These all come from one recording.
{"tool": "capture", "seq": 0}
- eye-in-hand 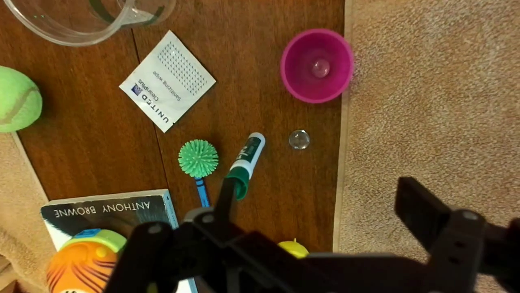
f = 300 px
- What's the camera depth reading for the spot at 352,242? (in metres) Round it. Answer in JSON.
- {"value_m": 0.33}
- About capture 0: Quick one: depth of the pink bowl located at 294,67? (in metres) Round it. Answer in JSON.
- {"value_m": 0.27}
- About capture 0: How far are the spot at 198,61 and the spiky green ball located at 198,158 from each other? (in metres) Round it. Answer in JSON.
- {"value_m": 0.09}
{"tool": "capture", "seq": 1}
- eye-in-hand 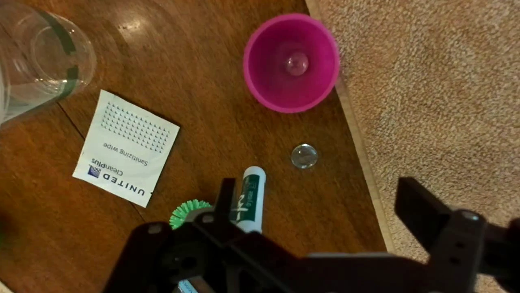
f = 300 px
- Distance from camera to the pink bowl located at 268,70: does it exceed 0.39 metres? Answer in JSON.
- {"value": false}
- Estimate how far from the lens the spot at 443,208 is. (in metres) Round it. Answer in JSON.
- {"value_m": 0.13}
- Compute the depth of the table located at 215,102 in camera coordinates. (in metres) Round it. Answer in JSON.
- {"value_m": 0.23}
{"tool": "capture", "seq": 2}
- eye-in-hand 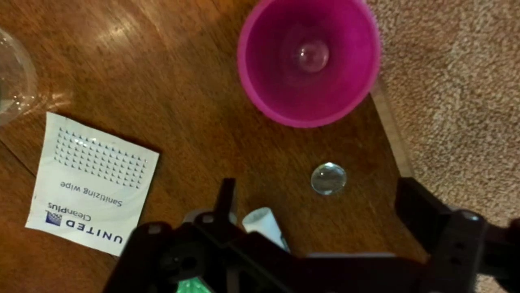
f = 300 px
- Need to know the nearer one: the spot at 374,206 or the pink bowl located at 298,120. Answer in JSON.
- {"value": "pink bowl located at 298,120"}
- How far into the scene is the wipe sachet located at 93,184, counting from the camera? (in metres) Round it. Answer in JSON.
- {"value_m": 0.18}
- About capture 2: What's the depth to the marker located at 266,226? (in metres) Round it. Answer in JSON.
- {"value_m": 0.18}
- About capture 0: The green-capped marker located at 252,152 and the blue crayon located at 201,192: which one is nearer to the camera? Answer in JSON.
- {"value": "green-capped marker"}
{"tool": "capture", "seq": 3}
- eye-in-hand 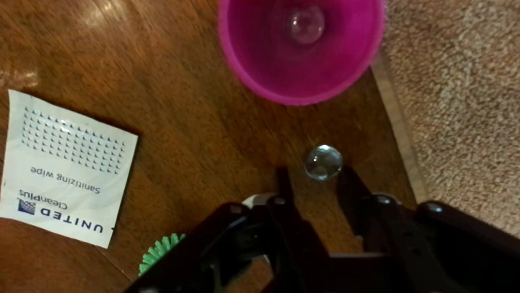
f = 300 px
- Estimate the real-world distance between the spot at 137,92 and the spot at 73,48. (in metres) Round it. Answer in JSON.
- {"value_m": 0.03}
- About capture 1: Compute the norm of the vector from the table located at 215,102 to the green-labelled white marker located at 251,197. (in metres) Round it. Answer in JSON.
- {"value_m": 0.08}
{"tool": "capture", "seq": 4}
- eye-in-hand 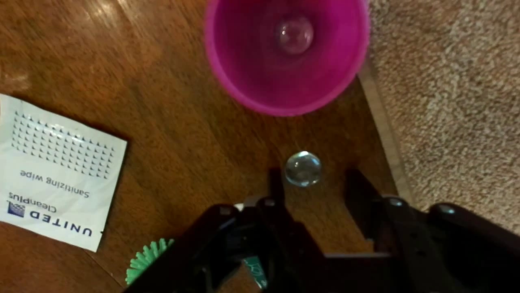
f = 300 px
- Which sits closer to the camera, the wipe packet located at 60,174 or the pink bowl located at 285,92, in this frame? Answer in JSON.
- {"value": "pink bowl"}
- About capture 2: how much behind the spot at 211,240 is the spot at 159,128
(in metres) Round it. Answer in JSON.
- {"value_m": 0.07}
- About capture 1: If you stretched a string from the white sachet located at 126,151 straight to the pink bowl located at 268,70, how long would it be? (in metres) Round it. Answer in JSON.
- {"value_m": 0.13}
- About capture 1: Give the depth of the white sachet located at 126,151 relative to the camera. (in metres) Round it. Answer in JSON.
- {"value_m": 0.24}
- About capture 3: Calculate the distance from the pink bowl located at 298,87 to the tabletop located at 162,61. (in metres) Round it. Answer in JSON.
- {"value_m": 0.07}
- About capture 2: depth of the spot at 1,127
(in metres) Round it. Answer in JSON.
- {"value_m": 0.17}
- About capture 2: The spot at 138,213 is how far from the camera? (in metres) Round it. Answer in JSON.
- {"value_m": 0.19}
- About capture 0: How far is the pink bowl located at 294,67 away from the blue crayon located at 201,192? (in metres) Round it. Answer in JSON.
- {"value_m": 0.17}
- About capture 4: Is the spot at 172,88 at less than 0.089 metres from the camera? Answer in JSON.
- {"value": false}
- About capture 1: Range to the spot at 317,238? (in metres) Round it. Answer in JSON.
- {"value_m": 0.26}
